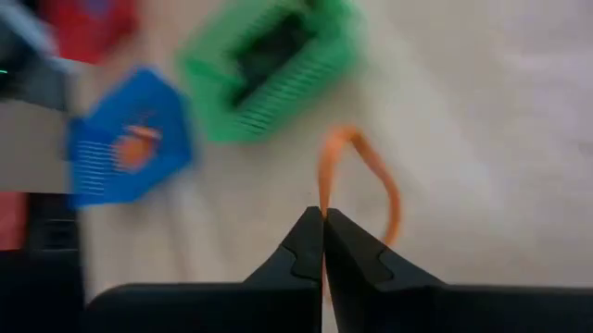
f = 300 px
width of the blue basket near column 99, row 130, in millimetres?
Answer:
157 mm
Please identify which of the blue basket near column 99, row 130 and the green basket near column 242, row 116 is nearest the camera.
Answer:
the green basket
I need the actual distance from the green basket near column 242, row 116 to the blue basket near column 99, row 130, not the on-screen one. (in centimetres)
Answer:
24.1 cm
